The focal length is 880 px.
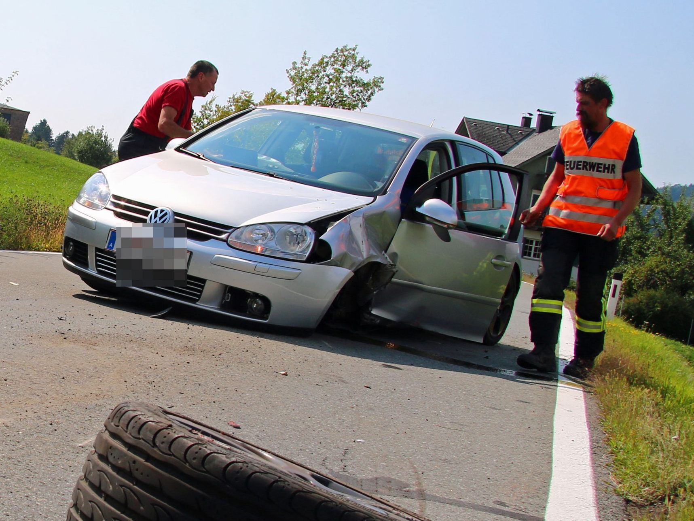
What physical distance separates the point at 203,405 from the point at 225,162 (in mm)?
3135

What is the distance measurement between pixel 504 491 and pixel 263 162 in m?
3.84

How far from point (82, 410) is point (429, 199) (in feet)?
11.4

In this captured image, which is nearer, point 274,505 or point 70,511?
point 274,505

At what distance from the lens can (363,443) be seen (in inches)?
141

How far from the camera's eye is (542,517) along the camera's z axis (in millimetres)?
3025

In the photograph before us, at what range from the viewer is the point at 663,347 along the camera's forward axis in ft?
60.1

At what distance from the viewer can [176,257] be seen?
18.0 ft

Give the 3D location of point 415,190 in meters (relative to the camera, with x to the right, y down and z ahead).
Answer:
(0.52, -0.54, 6.70)

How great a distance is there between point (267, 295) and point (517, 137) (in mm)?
71432

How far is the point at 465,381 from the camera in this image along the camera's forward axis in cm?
545

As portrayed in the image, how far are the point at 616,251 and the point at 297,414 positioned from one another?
11.2 feet

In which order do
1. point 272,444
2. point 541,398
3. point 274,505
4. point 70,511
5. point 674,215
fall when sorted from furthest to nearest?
point 674,215, point 541,398, point 272,444, point 70,511, point 274,505

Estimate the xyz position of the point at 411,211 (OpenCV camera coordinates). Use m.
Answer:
(0.45, -0.34, 6.23)

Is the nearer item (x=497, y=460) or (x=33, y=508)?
(x=33, y=508)

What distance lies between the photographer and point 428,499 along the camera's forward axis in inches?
118

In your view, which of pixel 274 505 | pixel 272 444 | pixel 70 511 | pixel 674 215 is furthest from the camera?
pixel 674 215

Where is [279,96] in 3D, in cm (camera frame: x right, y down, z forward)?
(-326, -791, 4253)

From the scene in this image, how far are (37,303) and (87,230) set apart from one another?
0.57 metres

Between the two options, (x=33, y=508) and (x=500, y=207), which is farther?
(x=500, y=207)

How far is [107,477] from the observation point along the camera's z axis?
1816mm

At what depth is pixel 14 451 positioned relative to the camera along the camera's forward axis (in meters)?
2.75

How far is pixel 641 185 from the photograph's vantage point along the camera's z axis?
6199mm
